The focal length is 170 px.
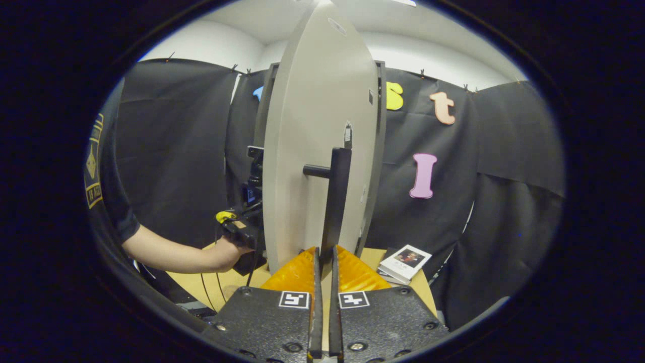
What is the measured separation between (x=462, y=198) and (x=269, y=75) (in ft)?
4.35

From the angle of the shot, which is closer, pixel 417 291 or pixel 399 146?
pixel 417 291

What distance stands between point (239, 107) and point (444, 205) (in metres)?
1.68

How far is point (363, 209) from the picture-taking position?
1.501ft

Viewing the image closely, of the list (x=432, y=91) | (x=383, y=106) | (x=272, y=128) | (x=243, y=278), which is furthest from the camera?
(x=432, y=91)

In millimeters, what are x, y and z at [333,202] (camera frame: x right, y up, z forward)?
(7, -14, 115)

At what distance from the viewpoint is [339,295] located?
0.200ft

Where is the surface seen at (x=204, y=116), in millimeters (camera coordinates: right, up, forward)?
(-807, 528, 770)

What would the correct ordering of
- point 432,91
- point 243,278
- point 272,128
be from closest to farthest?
point 272,128, point 243,278, point 432,91

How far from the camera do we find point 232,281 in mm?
483

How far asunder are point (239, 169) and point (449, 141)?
1467 millimetres

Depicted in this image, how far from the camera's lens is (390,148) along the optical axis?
3.063ft

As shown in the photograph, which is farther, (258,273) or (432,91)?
(432,91)

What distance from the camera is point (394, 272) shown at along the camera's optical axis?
512 mm

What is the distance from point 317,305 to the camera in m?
0.06

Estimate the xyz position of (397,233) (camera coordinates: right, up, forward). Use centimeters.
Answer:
(48.2, -35.4, 93.9)

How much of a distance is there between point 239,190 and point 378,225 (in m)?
1.00

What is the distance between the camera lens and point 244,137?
995 mm

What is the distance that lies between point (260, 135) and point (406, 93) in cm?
102.4

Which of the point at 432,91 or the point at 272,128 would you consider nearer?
the point at 272,128

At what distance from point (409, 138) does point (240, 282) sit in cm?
126.9

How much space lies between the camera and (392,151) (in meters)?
0.93

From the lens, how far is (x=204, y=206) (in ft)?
2.91
